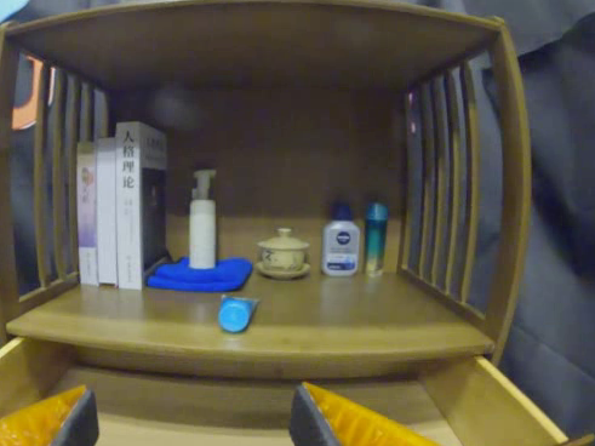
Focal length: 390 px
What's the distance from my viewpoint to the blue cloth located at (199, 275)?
56.2 cm
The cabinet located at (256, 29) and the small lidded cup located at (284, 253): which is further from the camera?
the small lidded cup
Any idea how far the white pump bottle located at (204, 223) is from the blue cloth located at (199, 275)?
11.3 cm
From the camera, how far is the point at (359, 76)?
58.4 cm
